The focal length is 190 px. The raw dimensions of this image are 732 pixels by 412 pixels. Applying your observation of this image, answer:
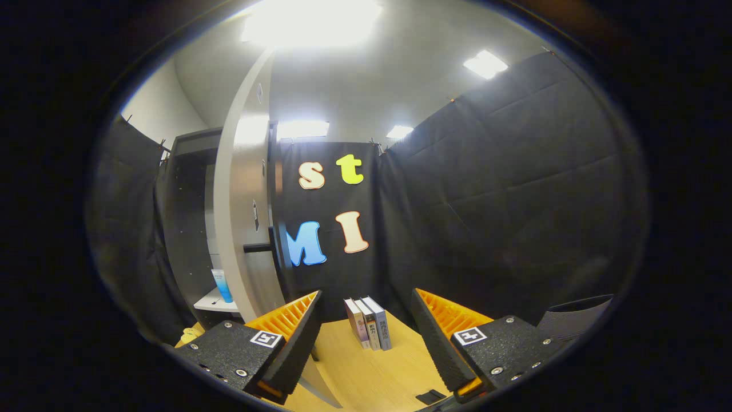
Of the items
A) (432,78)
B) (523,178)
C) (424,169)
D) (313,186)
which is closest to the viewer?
(523,178)

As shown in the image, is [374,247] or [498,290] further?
[374,247]

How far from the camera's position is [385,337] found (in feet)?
1.662

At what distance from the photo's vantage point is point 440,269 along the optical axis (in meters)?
0.840

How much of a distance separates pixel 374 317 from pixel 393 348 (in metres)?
0.201

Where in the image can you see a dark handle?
(257,248)

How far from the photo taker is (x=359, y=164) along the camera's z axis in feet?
4.681

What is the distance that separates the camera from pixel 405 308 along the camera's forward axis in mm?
1050

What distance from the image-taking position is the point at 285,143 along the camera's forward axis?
4.124 feet

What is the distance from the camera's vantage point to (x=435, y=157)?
871mm

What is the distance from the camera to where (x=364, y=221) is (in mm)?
1288

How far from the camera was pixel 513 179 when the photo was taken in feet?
1.622

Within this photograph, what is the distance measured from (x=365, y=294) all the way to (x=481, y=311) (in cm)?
76.7

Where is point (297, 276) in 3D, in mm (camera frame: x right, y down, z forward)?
(-460, 452, 1048)

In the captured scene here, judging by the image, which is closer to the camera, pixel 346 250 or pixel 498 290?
pixel 498 290

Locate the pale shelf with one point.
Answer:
(214, 302)

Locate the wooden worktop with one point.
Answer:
(372, 372)

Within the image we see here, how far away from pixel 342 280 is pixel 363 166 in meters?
0.974

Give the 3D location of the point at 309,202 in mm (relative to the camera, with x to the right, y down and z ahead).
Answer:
(-413, -83, 1220)

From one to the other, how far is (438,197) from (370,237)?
1.896 feet
